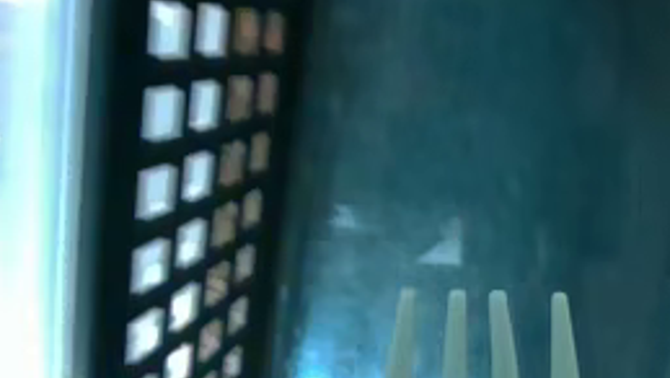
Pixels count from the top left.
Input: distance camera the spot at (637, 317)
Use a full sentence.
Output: Seen from the camera, the spot at (637, 317) lies at a depth of 18.6 cm.
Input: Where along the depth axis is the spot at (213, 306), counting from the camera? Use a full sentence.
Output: The camera sees the spot at (213, 306) at a depth of 17.0 cm.
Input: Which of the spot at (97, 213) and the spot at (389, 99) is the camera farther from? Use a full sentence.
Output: Comparing the spot at (97, 213) with the spot at (389, 99), the object at greater depth is the spot at (389, 99).
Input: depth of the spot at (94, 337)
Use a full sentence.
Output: The spot at (94, 337) has a depth from the camera of 12.3 cm.
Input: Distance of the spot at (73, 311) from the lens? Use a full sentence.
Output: The z-distance from the camera to the spot at (73, 311) is 11.9 cm.
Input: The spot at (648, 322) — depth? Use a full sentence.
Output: The z-distance from the camera to the spot at (648, 322) is 18.6 cm.
